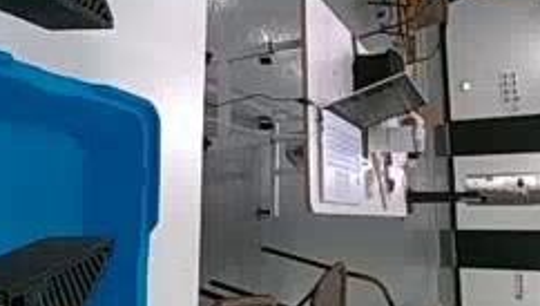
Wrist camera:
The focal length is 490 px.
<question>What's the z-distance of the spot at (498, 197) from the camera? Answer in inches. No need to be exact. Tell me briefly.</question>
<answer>The camera is separated from the spot at (498, 197) by 287in.</answer>
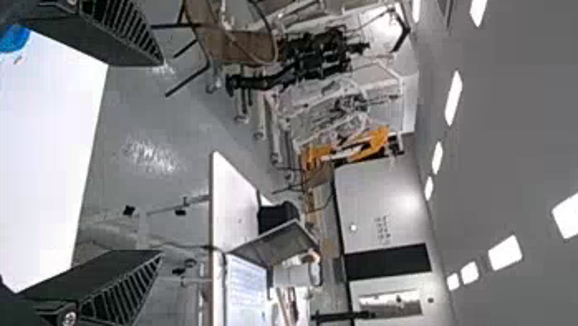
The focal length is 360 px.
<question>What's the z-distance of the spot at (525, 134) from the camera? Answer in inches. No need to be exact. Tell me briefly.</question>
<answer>The camera is separated from the spot at (525, 134) by 138in.</answer>
